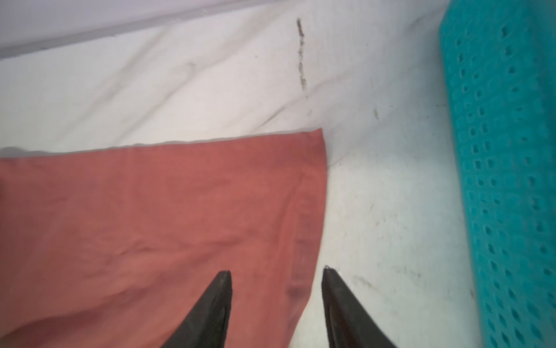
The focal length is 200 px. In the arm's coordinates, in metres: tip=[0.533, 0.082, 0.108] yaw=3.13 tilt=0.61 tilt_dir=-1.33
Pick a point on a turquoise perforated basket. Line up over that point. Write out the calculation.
Turquoise perforated basket: pixel (505, 150)
Spot straight below the gripper: (289, 240)
Gap right in the image ~ 0.132 m
Gap up in the image ~ 0.063 m
Image right, in the arm's axes = (cos(yaw), sin(yaw)) = (cos(3.13), sin(3.13)) = (-1.000, 0.012)
Image up, in the arm's axes = (-sin(yaw), cos(yaw)) = (-0.012, -1.000)
Move = gap right * image right + gap up * image up = 0.132 * (-1.000, 0.012) + 0.063 * (-0.012, -1.000) = (-0.133, -0.061) m
New position = tip + move = (0.533, 0.082) + (-0.133, -0.061) = (0.400, 0.021) m
Length of the move = sqrt((-0.133)**2 + (-0.061)**2) = 0.146 m
Lined up before the move (within 0.02 m)? 0.146 >= 0.02, so no
